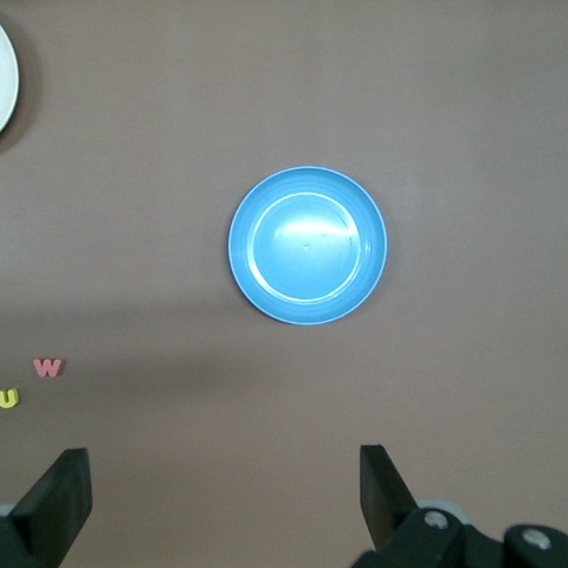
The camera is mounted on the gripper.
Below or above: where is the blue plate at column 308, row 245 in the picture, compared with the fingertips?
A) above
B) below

A)

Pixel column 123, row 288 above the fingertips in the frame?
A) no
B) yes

B)

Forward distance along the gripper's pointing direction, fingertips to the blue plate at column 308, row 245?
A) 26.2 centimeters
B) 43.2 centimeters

B)

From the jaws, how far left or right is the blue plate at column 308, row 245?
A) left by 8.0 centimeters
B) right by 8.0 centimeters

B)

